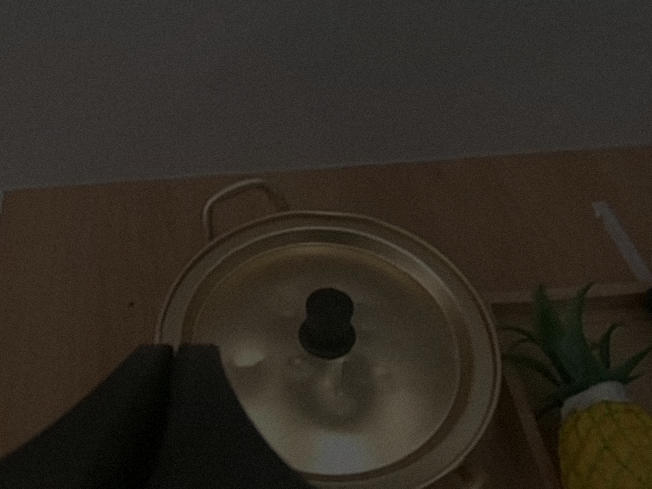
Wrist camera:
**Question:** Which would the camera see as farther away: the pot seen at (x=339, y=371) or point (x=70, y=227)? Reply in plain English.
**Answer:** Point (x=70, y=227) is more distant.

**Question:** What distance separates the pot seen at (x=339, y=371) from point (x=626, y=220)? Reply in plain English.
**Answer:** It's about 293 mm.

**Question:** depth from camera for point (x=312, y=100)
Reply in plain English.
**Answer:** It's roughly 485 mm from the lens.

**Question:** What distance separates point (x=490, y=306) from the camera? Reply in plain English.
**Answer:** 431 mm.

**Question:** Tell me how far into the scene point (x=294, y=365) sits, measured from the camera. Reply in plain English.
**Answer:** The depth is 331 mm.

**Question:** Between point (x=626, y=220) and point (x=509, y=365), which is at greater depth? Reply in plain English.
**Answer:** Farther: point (x=626, y=220)

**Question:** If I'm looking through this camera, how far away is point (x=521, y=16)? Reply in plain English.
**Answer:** I'd estimate 461 mm.

